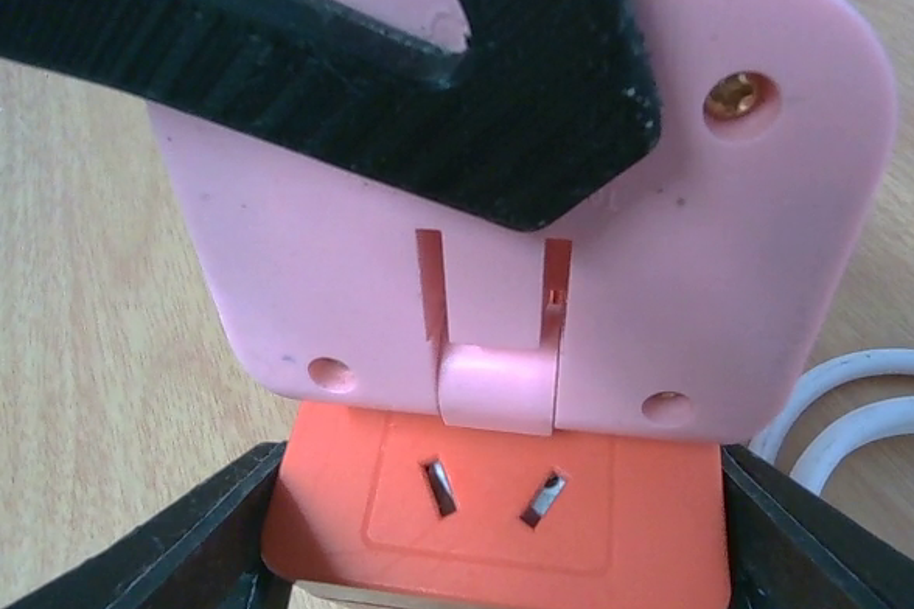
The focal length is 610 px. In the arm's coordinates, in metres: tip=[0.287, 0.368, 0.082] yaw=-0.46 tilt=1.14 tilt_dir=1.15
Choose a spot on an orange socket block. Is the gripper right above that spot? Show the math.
Orange socket block: pixel (420, 521)
Going straight down, the gripper lands at: (496, 477)
Gap right in the image: about -0.009 m
Gap up in the image: about -0.012 m
Image right, in the arm's axes = (cos(yaw), sin(yaw)) = (cos(-0.46), sin(-0.46)) = (0.896, -0.444)
Image up, in the arm's axes = (-sin(yaw), cos(yaw)) = (0.444, 0.896)
Move = gap right * image right + gap up * image up = -0.009 * (0.896, -0.444) + (-0.012) * (0.444, 0.896) = (-0.013, -0.007) m
Target = tip + move = (0.287, 0.368) + (-0.013, -0.007) = (0.274, 0.361) m
Length of the move = sqrt((-0.013)^2 + (-0.007)^2) = 0.015 m
Lined up (within 0.02 m)? 0.015 < 0.02, so yes
